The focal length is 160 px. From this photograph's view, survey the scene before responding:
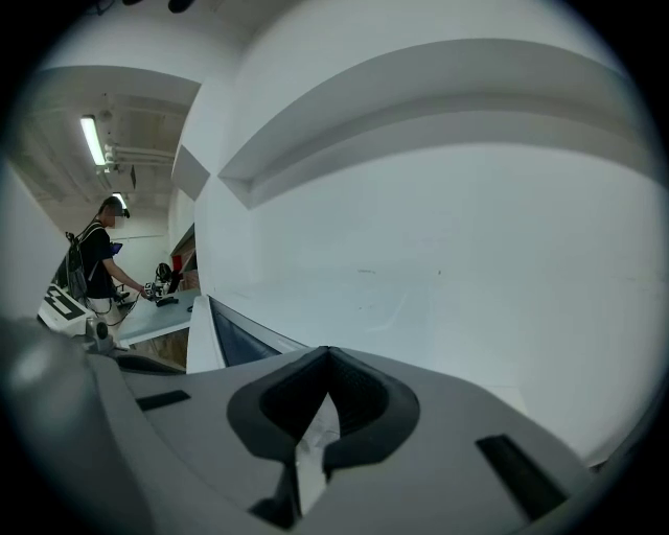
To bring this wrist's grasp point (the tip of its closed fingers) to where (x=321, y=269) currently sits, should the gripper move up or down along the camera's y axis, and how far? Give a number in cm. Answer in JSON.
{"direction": "up", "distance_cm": 5.0}

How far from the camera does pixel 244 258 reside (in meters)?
0.681

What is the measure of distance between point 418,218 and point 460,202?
9.9cm

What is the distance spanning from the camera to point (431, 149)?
27.9 cm

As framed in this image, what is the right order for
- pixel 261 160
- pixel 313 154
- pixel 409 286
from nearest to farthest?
pixel 409 286 < pixel 313 154 < pixel 261 160

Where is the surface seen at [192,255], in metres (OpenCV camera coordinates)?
(-0.989, -0.089, 0.888)

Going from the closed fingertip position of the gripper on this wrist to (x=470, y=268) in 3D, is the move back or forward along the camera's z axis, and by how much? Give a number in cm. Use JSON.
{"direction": "forward", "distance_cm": 16.5}

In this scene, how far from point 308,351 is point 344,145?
1.664 feet

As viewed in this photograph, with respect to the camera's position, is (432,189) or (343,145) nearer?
(432,189)

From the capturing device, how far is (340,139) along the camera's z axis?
39.4 cm

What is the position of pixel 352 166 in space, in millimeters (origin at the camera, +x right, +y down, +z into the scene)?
(52, -279, 389)

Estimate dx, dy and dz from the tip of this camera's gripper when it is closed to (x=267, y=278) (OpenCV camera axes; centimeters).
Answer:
(-28.1, -0.8, 54.2)

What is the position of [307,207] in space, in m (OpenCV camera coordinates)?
(-0.084, -0.196, 0.487)

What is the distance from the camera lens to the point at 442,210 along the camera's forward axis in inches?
11.45

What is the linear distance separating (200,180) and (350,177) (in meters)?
0.742

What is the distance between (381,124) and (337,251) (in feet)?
1.229

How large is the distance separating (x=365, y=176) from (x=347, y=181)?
0.053 m

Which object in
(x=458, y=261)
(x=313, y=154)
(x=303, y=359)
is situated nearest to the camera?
(x=303, y=359)

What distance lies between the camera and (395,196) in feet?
1.122

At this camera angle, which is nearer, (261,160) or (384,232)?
(384,232)

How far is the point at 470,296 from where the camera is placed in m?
0.274

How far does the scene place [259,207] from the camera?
63.5 cm

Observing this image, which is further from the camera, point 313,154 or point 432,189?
point 313,154

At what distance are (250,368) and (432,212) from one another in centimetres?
39.2

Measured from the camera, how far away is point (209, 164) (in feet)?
1.683

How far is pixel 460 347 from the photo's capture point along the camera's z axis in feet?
0.947

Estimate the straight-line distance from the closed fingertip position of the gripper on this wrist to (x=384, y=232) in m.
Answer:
0.323
